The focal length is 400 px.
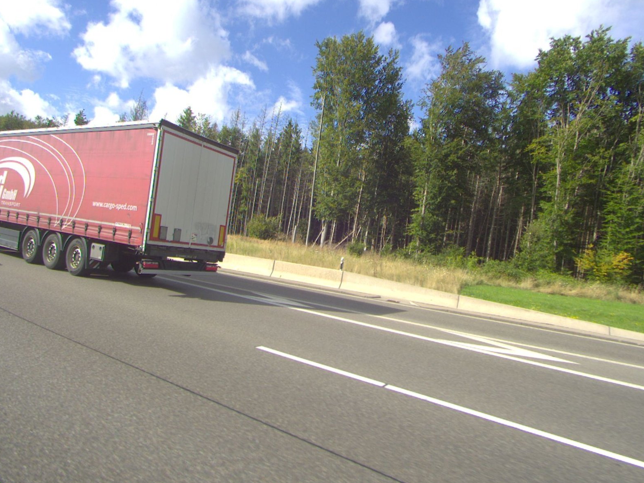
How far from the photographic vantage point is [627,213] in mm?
35939

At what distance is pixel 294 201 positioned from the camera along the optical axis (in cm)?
7081

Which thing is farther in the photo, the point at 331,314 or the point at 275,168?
the point at 275,168

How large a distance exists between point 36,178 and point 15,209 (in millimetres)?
1662

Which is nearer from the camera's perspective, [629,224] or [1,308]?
[1,308]

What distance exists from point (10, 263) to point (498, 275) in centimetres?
2859

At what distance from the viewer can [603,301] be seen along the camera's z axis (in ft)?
76.7

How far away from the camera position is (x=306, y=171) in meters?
71.8

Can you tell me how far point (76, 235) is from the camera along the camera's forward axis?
35.5 feet

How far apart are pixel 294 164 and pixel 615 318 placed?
61345mm

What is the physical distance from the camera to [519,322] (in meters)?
13.7

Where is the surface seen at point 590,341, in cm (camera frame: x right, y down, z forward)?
(788, 282, 1169)

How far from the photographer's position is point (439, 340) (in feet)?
28.0

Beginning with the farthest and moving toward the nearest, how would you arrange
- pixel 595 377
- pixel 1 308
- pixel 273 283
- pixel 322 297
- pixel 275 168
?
pixel 275 168, pixel 273 283, pixel 322 297, pixel 595 377, pixel 1 308

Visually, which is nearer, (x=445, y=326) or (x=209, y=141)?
(x=209, y=141)

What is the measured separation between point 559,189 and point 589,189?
4.57 meters

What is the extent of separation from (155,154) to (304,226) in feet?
207

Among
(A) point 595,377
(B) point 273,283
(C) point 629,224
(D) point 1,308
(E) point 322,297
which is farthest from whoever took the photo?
(C) point 629,224

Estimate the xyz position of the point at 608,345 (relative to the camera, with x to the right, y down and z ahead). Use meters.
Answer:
(8.21, 2.86, 11.42)

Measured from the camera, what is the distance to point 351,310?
11.3 meters

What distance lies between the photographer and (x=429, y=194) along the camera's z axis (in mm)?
42873

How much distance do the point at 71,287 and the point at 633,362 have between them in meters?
12.7

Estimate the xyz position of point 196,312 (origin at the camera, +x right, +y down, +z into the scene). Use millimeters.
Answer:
(-2488, 1368, 7990)
